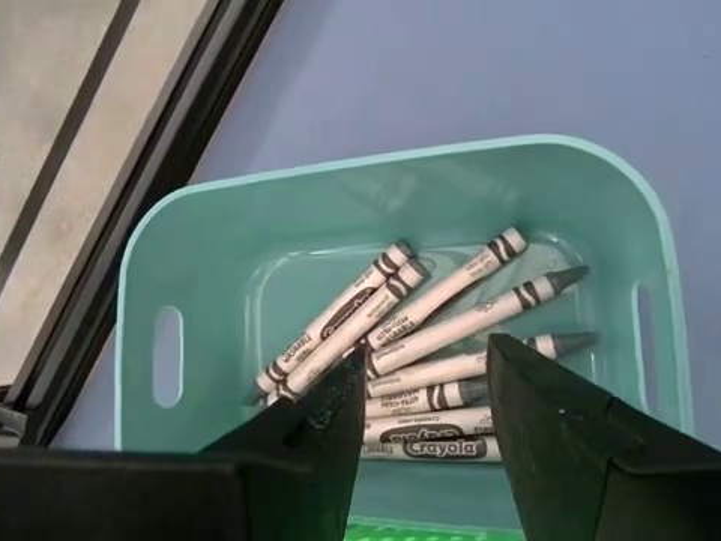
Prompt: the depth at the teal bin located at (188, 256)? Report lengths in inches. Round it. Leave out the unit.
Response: 7

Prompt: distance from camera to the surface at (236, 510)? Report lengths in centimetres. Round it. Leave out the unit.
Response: 4

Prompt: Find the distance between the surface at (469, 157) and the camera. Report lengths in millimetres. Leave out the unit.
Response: 125

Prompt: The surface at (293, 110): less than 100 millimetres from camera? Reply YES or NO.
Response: NO

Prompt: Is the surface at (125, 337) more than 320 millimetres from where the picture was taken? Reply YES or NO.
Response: NO

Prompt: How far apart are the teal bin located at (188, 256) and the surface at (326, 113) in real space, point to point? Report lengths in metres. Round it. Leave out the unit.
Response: 0.08

